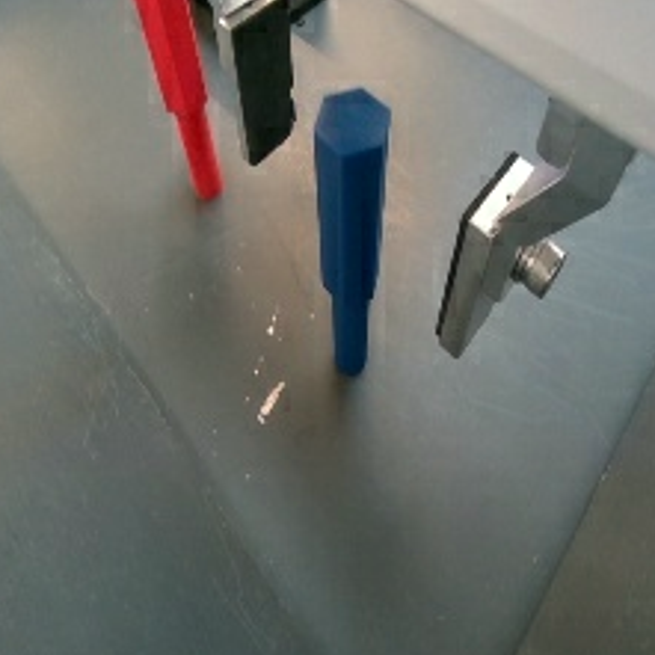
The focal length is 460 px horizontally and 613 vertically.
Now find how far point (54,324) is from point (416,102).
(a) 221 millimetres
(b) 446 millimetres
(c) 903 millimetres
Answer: a
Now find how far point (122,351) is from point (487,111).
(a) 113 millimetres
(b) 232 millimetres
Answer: b
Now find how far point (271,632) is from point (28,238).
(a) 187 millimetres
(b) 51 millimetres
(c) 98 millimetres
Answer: a
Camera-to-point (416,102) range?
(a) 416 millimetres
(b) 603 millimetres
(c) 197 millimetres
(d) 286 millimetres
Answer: d
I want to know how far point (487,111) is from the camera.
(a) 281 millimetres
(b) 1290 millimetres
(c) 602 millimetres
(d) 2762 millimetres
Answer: a
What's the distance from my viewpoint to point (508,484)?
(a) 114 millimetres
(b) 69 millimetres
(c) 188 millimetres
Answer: c
